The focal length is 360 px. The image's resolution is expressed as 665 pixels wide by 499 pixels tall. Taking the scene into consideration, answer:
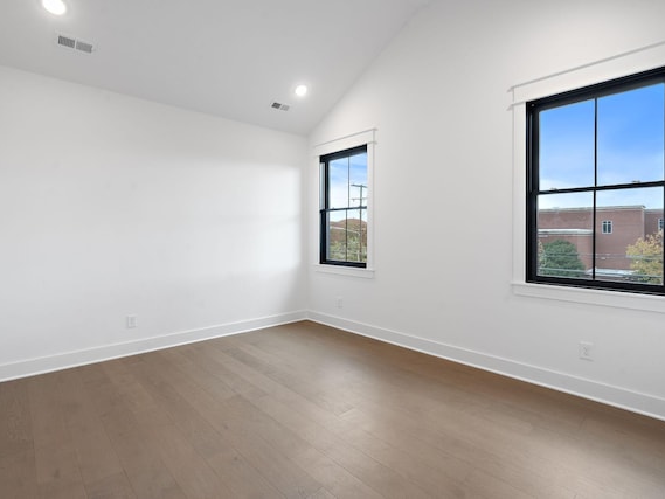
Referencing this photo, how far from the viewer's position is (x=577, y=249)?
9.53ft

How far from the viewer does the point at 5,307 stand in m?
3.08

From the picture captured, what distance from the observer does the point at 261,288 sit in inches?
189

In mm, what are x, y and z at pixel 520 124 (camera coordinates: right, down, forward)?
(1565, -1041, 3060)

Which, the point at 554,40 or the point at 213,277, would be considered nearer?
the point at 554,40

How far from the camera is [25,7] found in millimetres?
2701

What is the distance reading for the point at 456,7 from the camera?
3.50 m

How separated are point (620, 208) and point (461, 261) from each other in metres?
1.24

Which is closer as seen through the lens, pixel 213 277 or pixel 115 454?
pixel 115 454

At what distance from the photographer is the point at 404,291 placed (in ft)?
13.0

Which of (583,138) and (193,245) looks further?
(193,245)

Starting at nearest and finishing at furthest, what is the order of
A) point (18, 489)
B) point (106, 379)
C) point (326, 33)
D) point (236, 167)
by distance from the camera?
point (18, 489) < point (106, 379) < point (326, 33) < point (236, 167)

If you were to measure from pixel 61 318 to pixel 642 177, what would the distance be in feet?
16.1

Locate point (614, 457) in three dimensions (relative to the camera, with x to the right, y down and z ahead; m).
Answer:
(1.57, 1.16, 2.06)

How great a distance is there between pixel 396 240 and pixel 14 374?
12.4ft

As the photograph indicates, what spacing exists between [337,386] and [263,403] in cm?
63

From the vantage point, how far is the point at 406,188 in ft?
13.0

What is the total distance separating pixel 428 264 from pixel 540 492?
87.8 inches

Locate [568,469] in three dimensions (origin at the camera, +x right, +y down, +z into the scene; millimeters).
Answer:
(1251, 1165, 1954)

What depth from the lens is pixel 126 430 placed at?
2300 mm

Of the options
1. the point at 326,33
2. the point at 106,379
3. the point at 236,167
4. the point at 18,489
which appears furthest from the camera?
the point at 236,167

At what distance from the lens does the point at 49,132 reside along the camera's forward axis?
10.7 ft

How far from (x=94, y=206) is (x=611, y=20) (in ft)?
14.9
